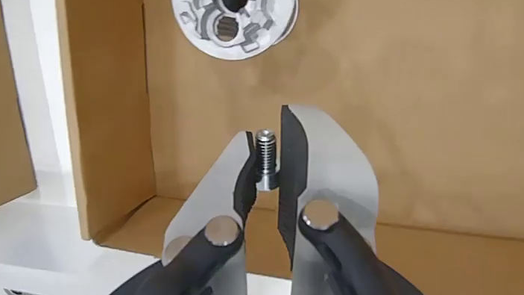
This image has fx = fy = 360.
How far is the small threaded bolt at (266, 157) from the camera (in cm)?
11.6
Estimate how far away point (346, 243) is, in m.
0.082
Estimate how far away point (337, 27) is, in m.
0.213
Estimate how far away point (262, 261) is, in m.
0.189
